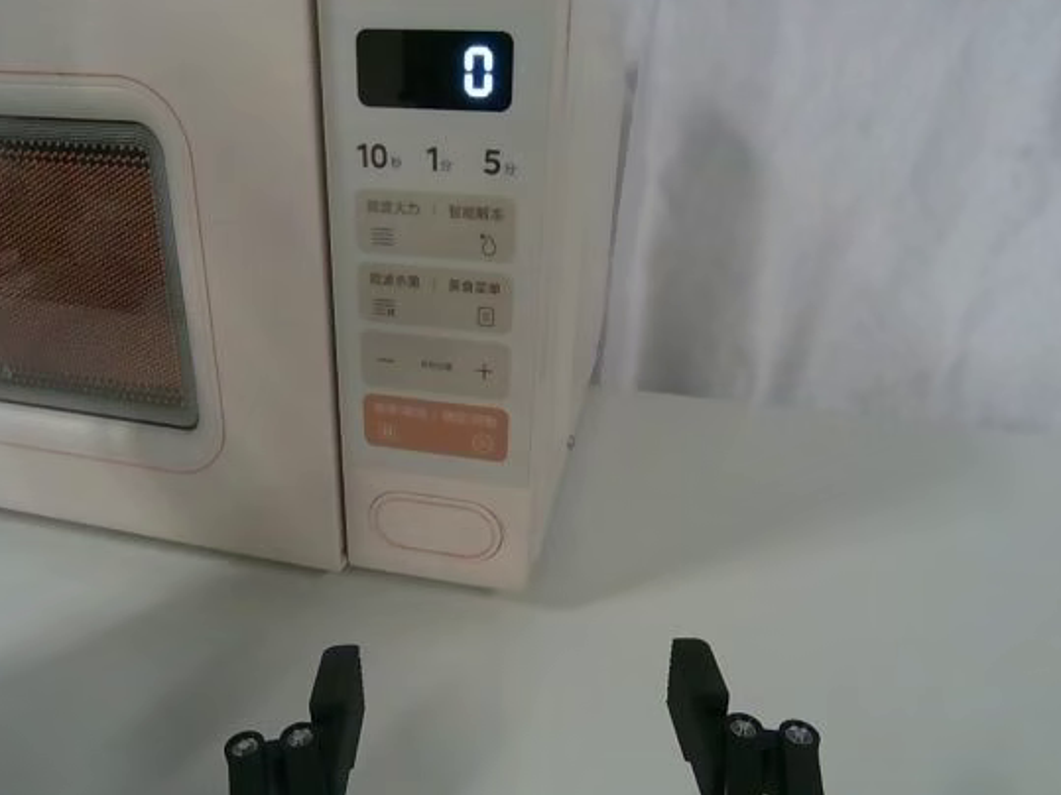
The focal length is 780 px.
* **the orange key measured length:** 59 mm
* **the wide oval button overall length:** 56 mm
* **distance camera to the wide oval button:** 324 mm
